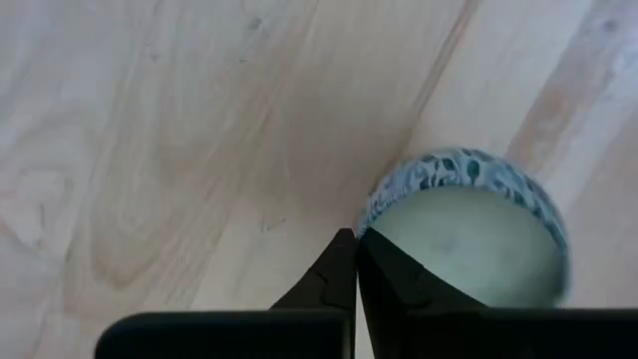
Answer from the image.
depth of pixel (x=7, y=203)
[A] 0.187 m
[B] 0.101 m
[C] 0.346 m
[D] 0.639 m
B
Quick check: how far is pixel (x=358, y=181) from the small leaf-patterned candle cup located at (x=469, y=239)?
[A] 0.086 m
[B] 0.026 m
[C] 0.047 m
[D] 0.156 m
C
How far is pixel (x=359, y=200) from me, looking through this camera?
[A] 0.662 m
[B] 0.376 m
[C] 0.214 m
[D] 0.121 m
D
please estimate depth for the small leaf-patterned candle cup located at (x=469, y=239)
[A] 0.120 m
[B] 0.231 m
[C] 0.445 m
A
Find the distance between pixel (x=358, y=181) and the camera.
[A] 0.119 m
[B] 0.065 m
A
I'd like the distance from the camera to pixel (x=212, y=134).
[A] 0.068 m
[B] 0.105 m
B
